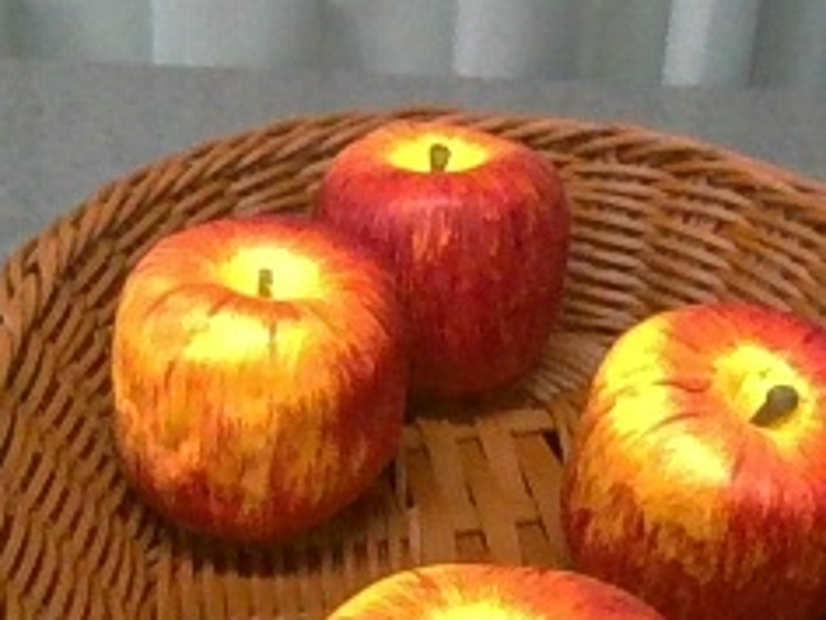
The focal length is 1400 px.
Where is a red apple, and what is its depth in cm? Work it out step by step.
Pixel: (257, 324)
Edges: (259, 218), (259, 537)
Size in pixels = 537 - 218 = 319 px
True size ≈ 7.3 cm
Distance = focal length * true size / size in pixels = 1400 * 7.3 / 319 = 32.0 cm
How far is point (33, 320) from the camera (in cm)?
32.0
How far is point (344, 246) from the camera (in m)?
0.322
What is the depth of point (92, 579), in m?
0.297
